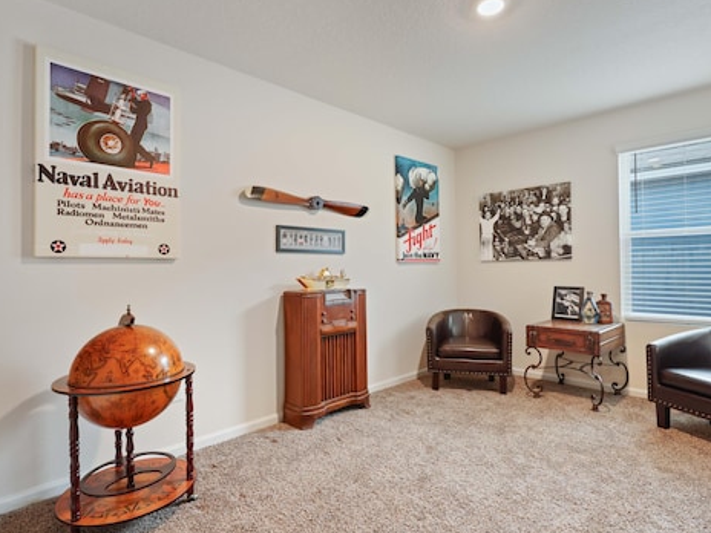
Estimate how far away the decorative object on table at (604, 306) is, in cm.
405.5
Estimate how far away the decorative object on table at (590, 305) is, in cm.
403.5
